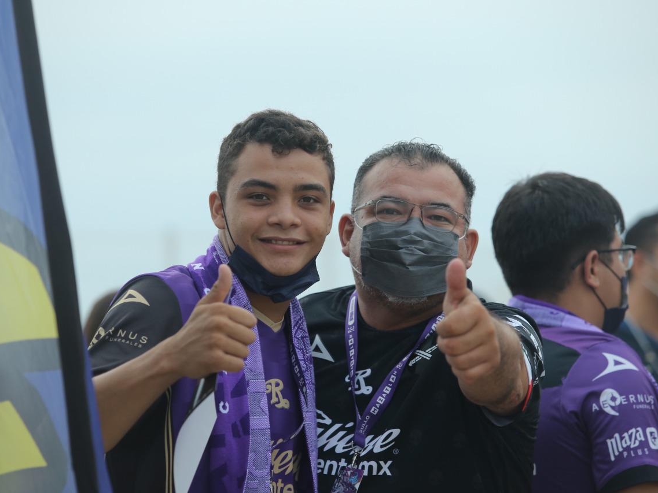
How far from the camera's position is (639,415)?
2909 mm

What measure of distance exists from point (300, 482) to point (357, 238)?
3.33ft

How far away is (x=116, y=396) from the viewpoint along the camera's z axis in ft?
6.73

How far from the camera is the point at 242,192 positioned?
2739 mm

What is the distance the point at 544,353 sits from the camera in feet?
10.9

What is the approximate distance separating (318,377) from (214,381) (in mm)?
960

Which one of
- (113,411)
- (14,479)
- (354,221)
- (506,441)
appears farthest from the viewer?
(354,221)

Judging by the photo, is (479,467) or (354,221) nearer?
(479,467)

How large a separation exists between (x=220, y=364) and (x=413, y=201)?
53.3 inches

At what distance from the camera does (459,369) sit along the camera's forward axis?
210 centimetres

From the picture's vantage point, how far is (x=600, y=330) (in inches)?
134

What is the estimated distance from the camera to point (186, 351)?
204cm

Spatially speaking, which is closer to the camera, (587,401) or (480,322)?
(480,322)

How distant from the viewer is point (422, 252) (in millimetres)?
2977

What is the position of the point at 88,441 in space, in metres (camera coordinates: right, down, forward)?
(-0.56, 0.46, 1.78)

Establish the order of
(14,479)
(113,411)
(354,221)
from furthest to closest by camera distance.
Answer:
(354,221) → (113,411) → (14,479)

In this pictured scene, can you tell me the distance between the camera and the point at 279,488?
8.54 feet

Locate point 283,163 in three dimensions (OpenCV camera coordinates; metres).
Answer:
(-0.16, -0.30, 2.74)

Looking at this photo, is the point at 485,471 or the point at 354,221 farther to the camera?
the point at 354,221

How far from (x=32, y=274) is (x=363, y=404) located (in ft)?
4.96

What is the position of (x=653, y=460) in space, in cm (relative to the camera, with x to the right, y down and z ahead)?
(120, 79, 283)

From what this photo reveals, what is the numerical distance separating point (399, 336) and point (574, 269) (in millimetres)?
1028

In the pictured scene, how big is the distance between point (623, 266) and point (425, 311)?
1.16 metres
